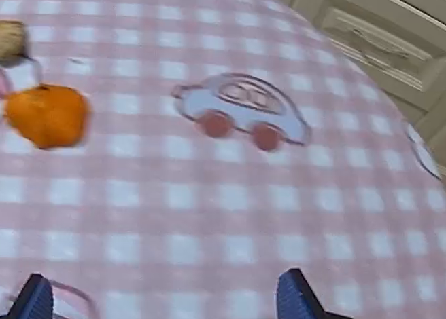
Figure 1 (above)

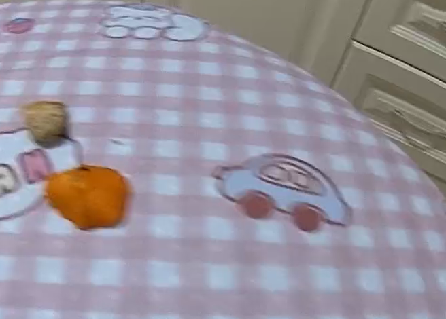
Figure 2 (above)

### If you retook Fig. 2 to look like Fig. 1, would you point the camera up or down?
down

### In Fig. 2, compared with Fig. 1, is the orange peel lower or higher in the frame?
lower

